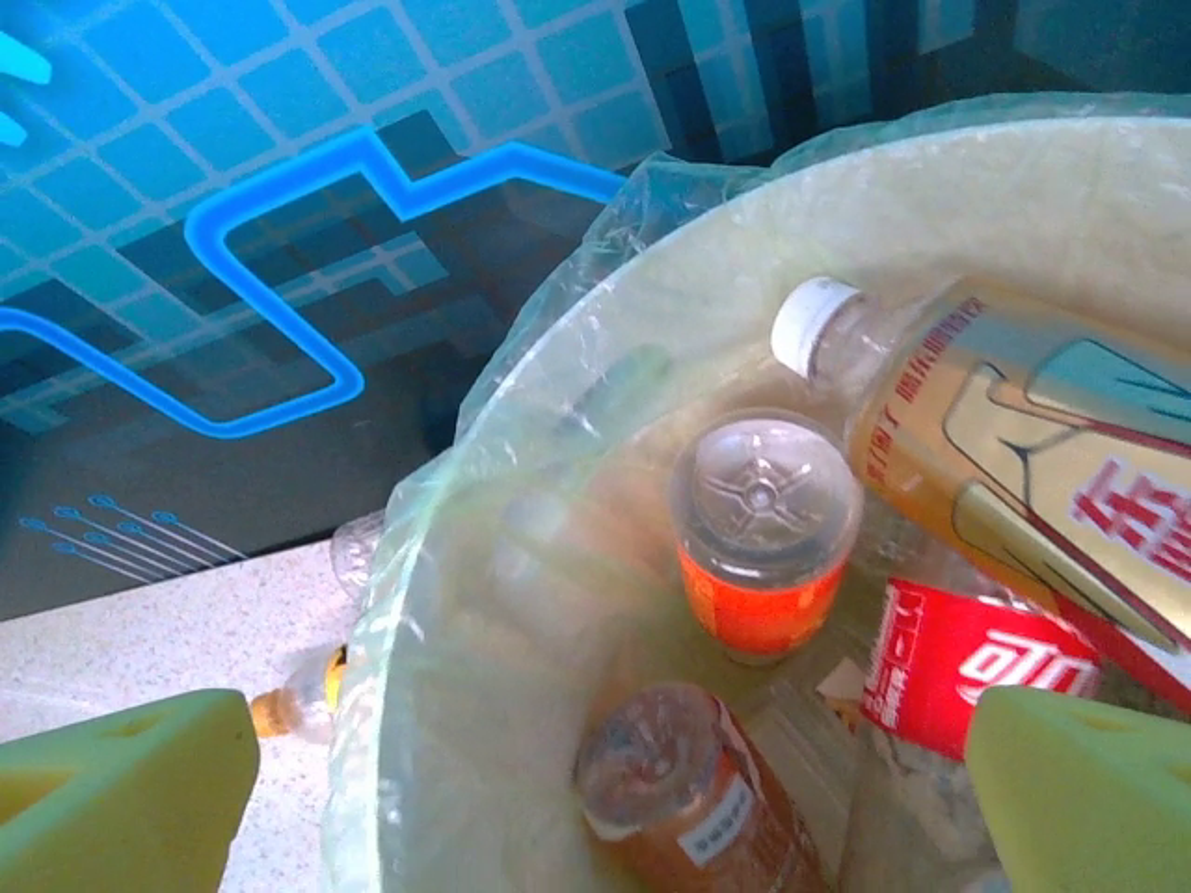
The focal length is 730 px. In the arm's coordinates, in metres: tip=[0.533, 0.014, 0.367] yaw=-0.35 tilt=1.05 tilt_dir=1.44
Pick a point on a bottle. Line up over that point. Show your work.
Bottle: at (1018, 426)
Spot straight below the gripper: (807, 826)
Offset right in the picture ≈ 0.072 m
Offset up in the picture ≈ 0.067 m
Picture right, in the arm's axes = (cos(yaw), sin(yaw)) = (cos(-0.35), sin(-0.35)) = (0.939, -0.343)
Picture up, in the arm's axes = (-sin(yaw), cos(yaw)) = (0.343, 0.939)
Move = offset right · picture right + offset up · picture up = 0.072 · (0.939, -0.343) + 0.067 · (0.343, 0.939) = (0.091, 0.038) m
Target = tip + move = (0.533, 0.014) + (0.091, 0.038) = (0.624, 0.052) m
Distance to move = √(0.091² + 0.038²) = 0.099 m
Lined up already (within 0.02 m)? 0.099 ≥ 0.02, so no
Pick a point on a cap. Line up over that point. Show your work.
Cap: at (821, 296)
Spot straight below the gripper: (807, 826)
Offset right in the picture ≈ 0.038 m
Offset up in the picture ≈ 0.132 m
Picture right, in the arm's axes = (cos(yaw), sin(yaw)) = (cos(-0.35), sin(-0.35)) = (0.939, -0.343)
Picture up, in the arm's axes = (-sin(yaw), cos(yaw)) = (0.343, 0.939)
Move = offset right · picture right + offset up · picture up = 0.038 · (0.939, -0.343) + 0.132 · (0.343, 0.939) = (0.081, 0.111) m
Target = tip + move = (0.533, 0.014) + (0.081, 0.111) = (0.614, 0.125) m
Distance to move = √(0.081² + 0.111²) = 0.137 m
Lined up already (within 0.02 m)? 0.137 ≥ 0.02, so no
